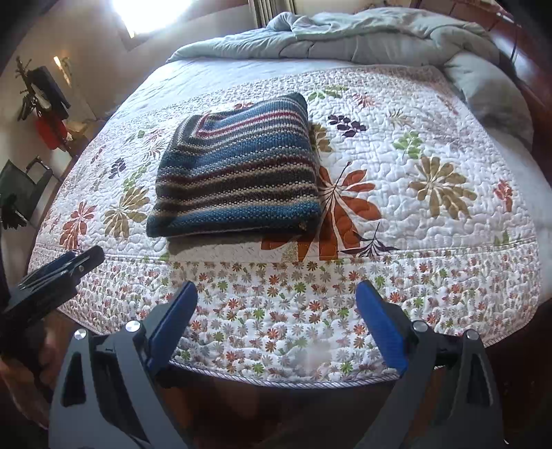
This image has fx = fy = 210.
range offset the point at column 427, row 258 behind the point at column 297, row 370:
37 mm
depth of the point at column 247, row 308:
243 mm
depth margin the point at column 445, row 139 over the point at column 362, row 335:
114 mm
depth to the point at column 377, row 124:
364 mm
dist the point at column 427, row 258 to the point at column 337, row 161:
206 mm
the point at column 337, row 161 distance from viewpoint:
326 mm
